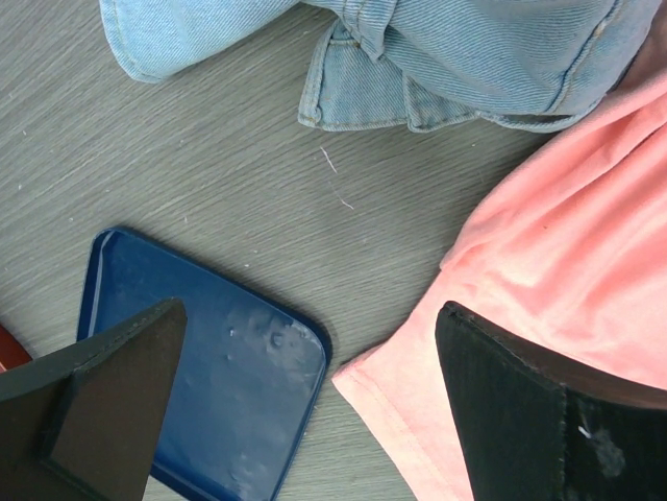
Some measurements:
**Question:** How much distance separates the camera from the spot at column 613, row 49 in cm?
**Answer:** 14.5 centimetres.

**Question:** Which is the more distant of the spot at column 370, row 125 and the blue tray @ column 223, row 386?
**Answer:** The blue tray @ column 223, row 386.

**Question:** What's the z-distance of the spot at column 624, row 223 from the camera in cm?
**Answer:** 19.9 centimetres.

**Question:** Straight-line distance, the spot at column 533, row 466 to the spot at column 624, row 223 in cm?
**Answer:** 15.4 centimetres.

**Question:** Between the spot at column 293, row 95 and the spot at column 554, row 395, which is further from where the shot was taken?
**Answer:** The spot at column 293, row 95.

**Question:** Tell me the distance between the camera and the spot at column 239, row 403. Use cm.
**Answer:** 30.9 centimetres.

**Question:** Give the depth of the spot at column 533, row 466 relative to the camera. Use cm.
**Answer:** 8.5 centimetres.

